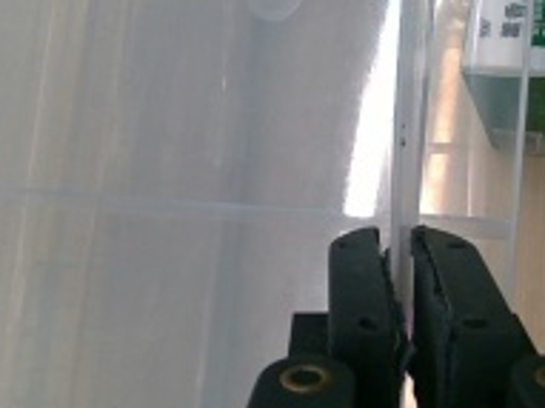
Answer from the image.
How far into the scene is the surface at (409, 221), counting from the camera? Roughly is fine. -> Estimated at 128 millimeters.
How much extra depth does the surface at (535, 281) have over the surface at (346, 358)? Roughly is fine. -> The gap is 166 millimeters.
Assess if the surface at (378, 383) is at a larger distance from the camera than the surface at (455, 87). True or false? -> False
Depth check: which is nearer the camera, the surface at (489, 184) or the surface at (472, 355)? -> The nearer one is the surface at (472, 355).
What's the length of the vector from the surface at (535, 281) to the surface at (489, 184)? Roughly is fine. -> My estimate is 46 millimeters.
